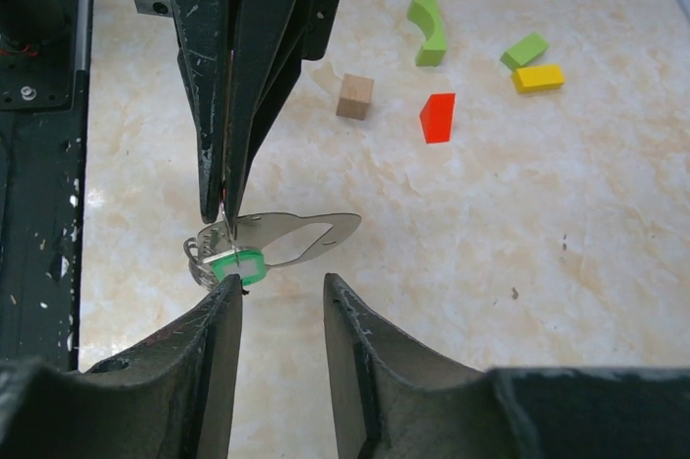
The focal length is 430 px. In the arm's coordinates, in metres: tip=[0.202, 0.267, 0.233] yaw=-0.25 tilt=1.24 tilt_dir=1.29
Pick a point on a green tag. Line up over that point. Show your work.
Green tag: pixel (252, 271)
Spot straight below the gripper: (262, 347)
Gap right in the image ≈ -0.011 m
Gap up in the image ≈ 0.011 m
Image right, in the arm's axes = (cos(yaw), sin(yaw)) = (cos(-0.25), sin(-0.25)) = (0.969, -0.247)
Image up, in the arm's axes = (-sin(yaw), cos(yaw)) = (0.247, 0.969)
Move = gap right * image right + gap up * image up = -0.011 * (0.969, -0.247) + 0.011 * (0.247, 0.969) = (-0.008, 0.013) m
Target = tip + move = (0.202, 0.267) + (-0.008, 0.013) = (0.194, 0.280) m
Distance to move = sqrt((-0.008)^2 + 0.013^2) = 0.015 m
Lined up before the move (within 0.02 m)? 0.015 < 0.02, so yes
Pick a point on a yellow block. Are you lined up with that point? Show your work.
Yellow block: pixel (538, 78)
Spot straight below the gripper: (262, 347)
Gap right in the image ≈ 0.288 m
Gap up in the image ≈ 0.280 m
Image right, in the arm's axes = (cos(yaw), sin(yaw)) = (cos(-0.25), sin(-0.25)) = (0.969, -0.247)
Image up, in the arm's axes = (-sin(yaw), cos(yaw)) = (0.247, 0.969)
Move = gap right * image right + gap up * image up = 0.288 * (0.969, -0.247) + 0.280 * (0.247, 0.969) = (0.348, 0.200) m
Target = tip + move = (0.202, 0.267) + (0.348, 0.200) = (0.550, 0.467) m
Distance to move = sqrt(0.348^2 + 0.200^2) = 0.401 m
Lined up (within 0.02 m)? 0.401 >= 0.02, so no
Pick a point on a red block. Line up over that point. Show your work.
Red block: pixel (437, 112)
Spot straight below the gripper: (262, 347)
Gap right in the image ≈ 0.164 m
Gap up in the image ≈ 0.222 m
Image right, in the arm's axes = (cos(yaw), sin(yaw)) = (cos(-0.25), sin(-0.25)) = (0.969, -0.247)
Image up, in the arm's axes = (-sin(yaw), cos(yaw)) = (0.247, 0.969)
Move = gap right * image right + gap up * image up = 0.164 * (0.969, -0.247) + 0.222 * (0.247, 0.969) = (0.214, 0.175) m
Target = tip + move = (0.202, 0.267) + (0.214, 0.175) = (0.416, 0.442) m
Distance to move = sqrt(0.214^2 + 0.175^2) = 0.276 m
Lined up before the move (within 0.02 m)? 0.276 >= 0.02, so no
